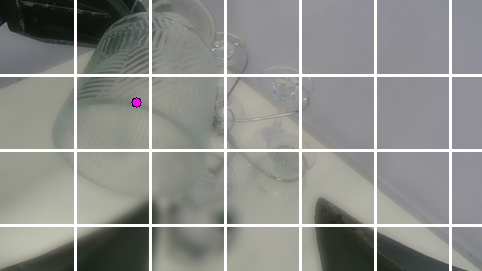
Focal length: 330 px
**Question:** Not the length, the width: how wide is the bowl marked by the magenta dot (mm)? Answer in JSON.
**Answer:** {"answer_mm": 67}

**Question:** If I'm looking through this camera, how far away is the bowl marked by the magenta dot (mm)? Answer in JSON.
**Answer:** {"answer_mm": 131}

